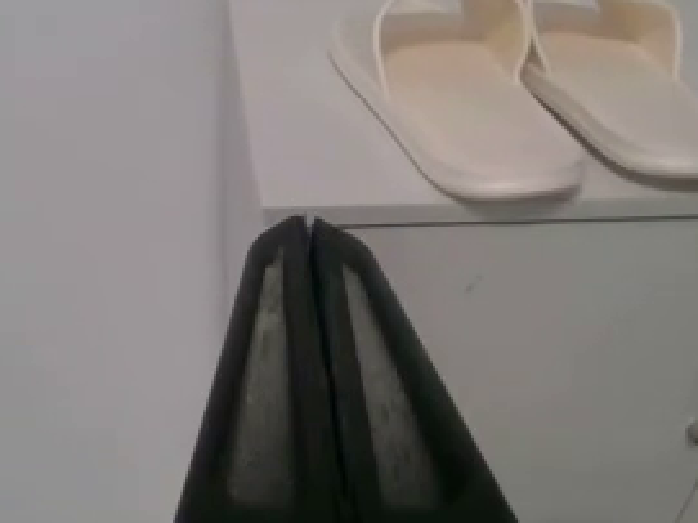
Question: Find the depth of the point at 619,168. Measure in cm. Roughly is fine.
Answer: Estimated at 34 cm.

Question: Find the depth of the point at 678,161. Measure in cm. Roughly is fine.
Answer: Estimated at 32 cm.

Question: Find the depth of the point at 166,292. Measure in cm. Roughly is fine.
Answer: Estimated at 60 cm.

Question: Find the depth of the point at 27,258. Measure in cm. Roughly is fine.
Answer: Estimated at 56 cm.

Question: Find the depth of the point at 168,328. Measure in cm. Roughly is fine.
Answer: Estimated at 61 cm.

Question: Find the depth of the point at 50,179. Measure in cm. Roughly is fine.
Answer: Estimated at 53 cm.

